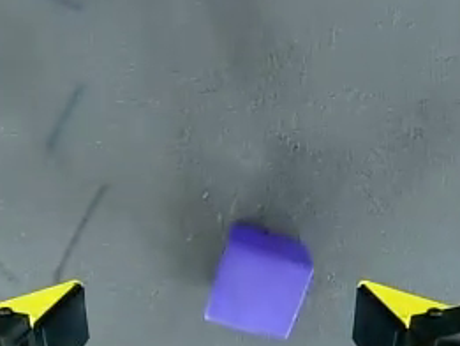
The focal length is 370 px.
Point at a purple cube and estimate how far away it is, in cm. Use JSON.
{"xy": [261, 279], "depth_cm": 11.5}
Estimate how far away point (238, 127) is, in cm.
14.6
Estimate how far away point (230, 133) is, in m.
0.146
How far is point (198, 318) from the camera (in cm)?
15.1
